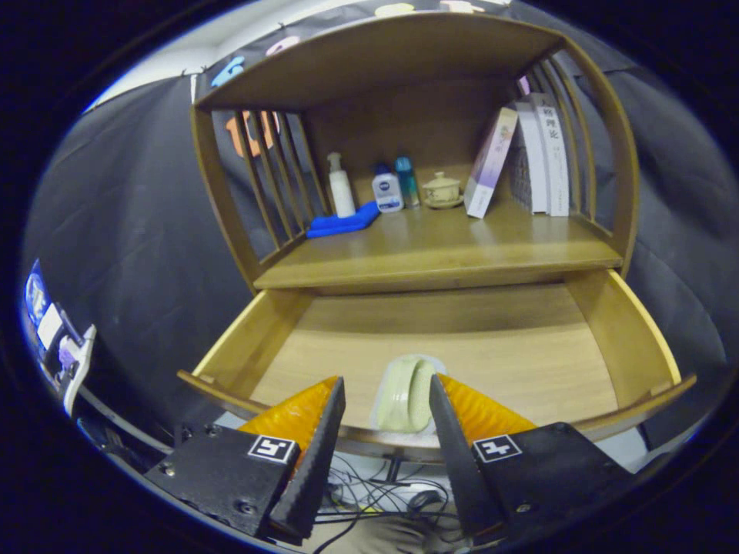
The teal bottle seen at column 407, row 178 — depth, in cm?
~51.3 centimetres
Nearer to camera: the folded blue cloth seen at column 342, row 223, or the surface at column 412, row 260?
the surface at column 412, row 260
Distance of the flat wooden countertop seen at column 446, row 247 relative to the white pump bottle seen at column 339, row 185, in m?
~0.351 metres
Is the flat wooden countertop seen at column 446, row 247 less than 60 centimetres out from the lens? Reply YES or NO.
YES
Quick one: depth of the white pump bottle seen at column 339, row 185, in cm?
~54.6 centimetres
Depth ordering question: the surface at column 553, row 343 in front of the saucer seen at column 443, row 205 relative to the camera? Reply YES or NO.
YES
